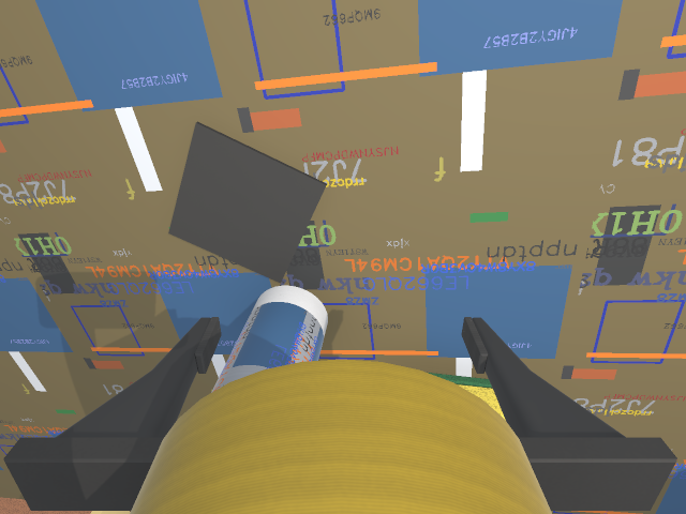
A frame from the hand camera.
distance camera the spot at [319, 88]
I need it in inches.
7.2 inches
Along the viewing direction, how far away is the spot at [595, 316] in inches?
8.8 inches
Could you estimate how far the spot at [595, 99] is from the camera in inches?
6.7 inches
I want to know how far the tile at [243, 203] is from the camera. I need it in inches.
8.5 inches
